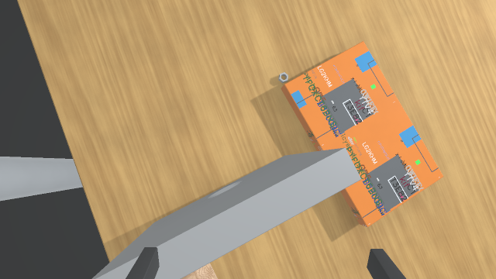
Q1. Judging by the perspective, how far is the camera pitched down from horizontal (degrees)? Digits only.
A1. 82

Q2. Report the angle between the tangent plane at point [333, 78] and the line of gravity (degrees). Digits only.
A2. 90

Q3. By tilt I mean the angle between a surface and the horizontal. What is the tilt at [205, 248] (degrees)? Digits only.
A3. 0

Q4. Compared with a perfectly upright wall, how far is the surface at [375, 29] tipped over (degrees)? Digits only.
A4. 90

